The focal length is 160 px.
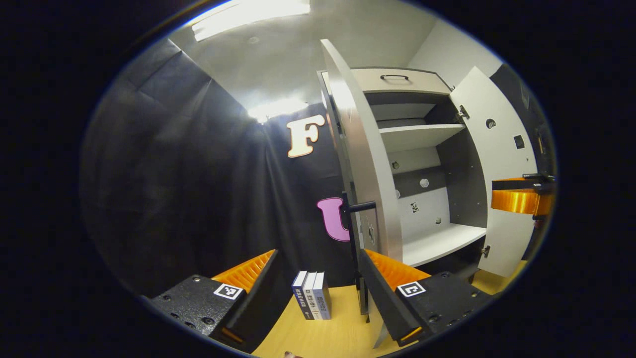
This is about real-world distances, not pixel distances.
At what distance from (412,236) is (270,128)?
0.373m

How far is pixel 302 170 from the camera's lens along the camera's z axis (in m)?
0.311

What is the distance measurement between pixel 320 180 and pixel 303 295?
223mm

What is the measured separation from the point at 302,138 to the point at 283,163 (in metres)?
0.069

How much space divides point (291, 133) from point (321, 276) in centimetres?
30.2

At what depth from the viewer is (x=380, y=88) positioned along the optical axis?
0.444 feet

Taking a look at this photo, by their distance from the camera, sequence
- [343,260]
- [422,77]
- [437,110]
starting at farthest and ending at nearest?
[343,260] → [437,110] → [422,77]

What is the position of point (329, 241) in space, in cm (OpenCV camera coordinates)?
(2.2, 13.2, 28.4)

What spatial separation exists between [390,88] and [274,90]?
25.9cm

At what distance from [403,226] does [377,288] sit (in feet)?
0.515

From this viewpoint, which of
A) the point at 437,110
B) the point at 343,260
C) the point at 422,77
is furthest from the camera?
the point at 343,260

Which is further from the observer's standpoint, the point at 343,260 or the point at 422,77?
the point at 343,260

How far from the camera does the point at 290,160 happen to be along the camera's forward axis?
12.49 inches

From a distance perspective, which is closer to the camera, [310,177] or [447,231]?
[447,231]

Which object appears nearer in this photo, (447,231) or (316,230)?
(447,231)

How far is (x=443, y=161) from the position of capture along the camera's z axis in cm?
19.3

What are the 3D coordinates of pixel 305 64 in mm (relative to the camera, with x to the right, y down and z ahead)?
(-28, -302, 269)

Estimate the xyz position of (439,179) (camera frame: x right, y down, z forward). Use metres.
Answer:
(0.194, -0.002, 0.200)

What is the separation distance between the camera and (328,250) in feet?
0.920

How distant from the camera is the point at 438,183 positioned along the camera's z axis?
7.85 inches

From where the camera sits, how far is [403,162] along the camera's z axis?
0.694 ft

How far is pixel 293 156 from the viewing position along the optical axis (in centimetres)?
31.5

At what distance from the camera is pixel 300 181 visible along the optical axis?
31.0 centimetres
